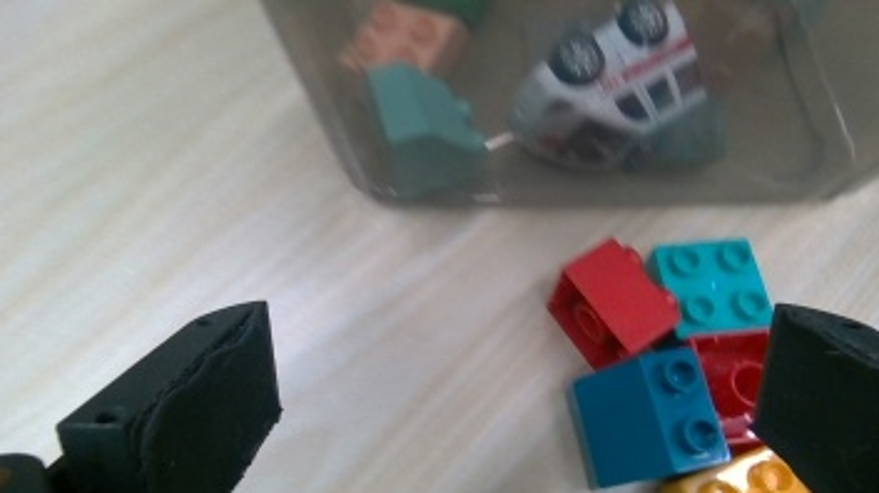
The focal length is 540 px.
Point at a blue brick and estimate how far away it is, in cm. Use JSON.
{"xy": [641, 407], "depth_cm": 14.6}
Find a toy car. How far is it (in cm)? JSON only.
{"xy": [613, 90], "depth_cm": 16.8}
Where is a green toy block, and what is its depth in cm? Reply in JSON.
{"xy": [437, 145], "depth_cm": 16.4}
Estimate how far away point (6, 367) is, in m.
0.176
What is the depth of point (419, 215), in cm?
19.9
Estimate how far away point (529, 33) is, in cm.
22.9
